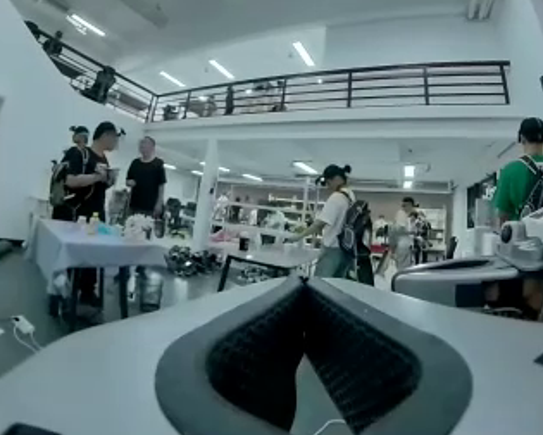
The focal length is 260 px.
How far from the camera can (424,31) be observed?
400.7cm

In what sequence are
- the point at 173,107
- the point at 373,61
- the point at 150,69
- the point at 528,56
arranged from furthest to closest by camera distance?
1. the point at 150,69
2. the point at 173,107
3. the point at 373,61
4. the point at 528,56

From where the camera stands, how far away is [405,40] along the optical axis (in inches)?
165.98

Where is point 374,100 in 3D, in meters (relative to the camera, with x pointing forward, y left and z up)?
(4.552, -2.054, 2.260)

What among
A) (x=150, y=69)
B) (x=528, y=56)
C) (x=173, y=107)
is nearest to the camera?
(x=528, y=56)

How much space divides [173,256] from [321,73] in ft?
15.655

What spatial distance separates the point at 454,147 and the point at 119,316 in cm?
595.4

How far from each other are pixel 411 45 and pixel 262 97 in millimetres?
3576

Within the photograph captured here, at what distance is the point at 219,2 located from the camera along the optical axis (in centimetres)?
550.6

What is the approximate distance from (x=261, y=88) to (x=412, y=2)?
4.117 meters

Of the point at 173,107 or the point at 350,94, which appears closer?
the point at 350,94

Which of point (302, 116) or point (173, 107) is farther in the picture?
point (173, 107)

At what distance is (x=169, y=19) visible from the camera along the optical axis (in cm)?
635.0

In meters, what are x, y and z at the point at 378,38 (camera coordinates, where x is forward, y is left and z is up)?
(4.511, -2.324, 3.838)

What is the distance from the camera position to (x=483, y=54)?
3.439 metres

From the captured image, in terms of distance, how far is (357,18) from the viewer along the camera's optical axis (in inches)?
179.91

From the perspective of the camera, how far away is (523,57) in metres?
2.526

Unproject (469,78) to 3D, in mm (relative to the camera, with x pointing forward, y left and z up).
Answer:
(3642, -3787, 2474)

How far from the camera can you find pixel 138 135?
22.246 feet

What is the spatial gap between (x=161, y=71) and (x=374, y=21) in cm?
819.3

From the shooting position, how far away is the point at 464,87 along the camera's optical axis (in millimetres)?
3717

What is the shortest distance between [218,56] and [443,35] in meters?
6.988
